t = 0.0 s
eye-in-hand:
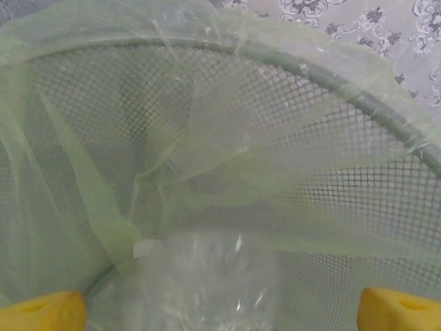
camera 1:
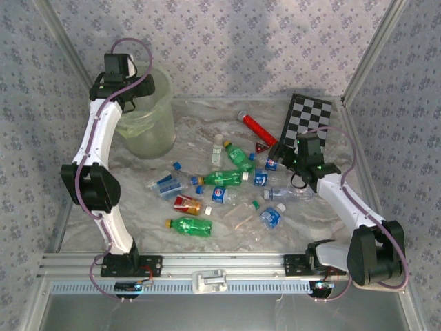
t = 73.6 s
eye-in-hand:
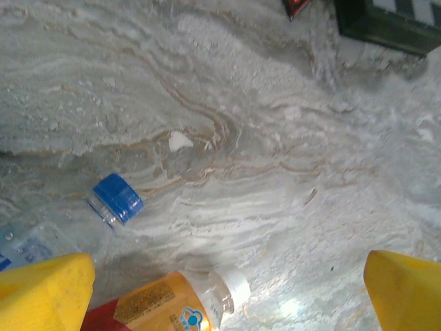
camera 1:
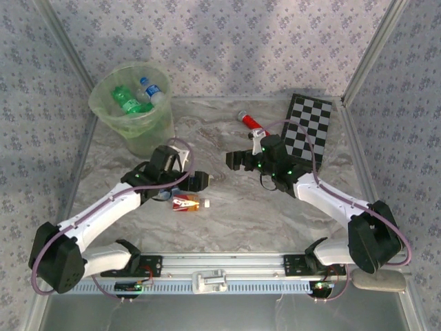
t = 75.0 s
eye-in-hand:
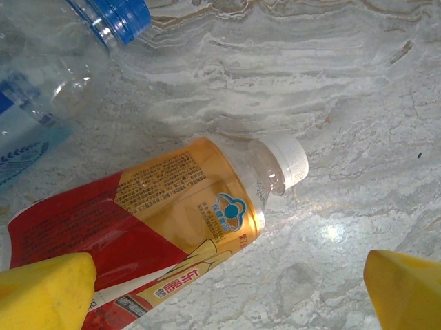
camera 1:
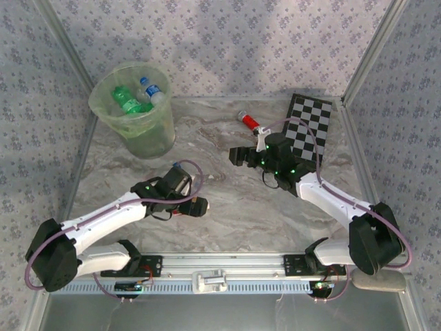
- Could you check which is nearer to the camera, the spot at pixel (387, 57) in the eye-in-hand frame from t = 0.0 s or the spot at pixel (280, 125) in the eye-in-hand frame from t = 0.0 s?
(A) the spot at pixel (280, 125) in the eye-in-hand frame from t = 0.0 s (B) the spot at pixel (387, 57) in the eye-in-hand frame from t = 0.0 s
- (A)
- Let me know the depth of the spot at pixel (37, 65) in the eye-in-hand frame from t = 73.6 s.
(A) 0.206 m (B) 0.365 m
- (A)
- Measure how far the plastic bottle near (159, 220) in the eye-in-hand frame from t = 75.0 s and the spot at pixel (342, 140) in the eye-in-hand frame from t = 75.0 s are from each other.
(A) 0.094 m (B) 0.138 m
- (B)
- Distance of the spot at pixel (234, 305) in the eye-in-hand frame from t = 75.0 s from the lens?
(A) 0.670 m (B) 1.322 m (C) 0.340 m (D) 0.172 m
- (D)
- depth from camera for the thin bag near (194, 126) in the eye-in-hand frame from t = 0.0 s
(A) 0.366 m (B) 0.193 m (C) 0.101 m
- (B)
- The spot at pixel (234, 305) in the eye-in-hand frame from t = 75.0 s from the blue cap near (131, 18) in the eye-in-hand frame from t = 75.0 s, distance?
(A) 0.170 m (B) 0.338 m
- (A)
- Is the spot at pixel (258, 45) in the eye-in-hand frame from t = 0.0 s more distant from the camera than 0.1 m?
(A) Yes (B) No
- (A)
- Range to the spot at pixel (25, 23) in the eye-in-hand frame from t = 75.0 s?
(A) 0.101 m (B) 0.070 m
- (A)
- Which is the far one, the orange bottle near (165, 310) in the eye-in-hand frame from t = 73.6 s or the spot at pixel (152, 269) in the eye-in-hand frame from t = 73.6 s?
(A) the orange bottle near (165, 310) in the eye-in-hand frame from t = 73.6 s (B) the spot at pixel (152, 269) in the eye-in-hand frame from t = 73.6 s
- (B)
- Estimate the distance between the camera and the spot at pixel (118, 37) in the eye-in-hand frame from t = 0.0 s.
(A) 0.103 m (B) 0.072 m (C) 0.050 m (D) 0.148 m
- (D)
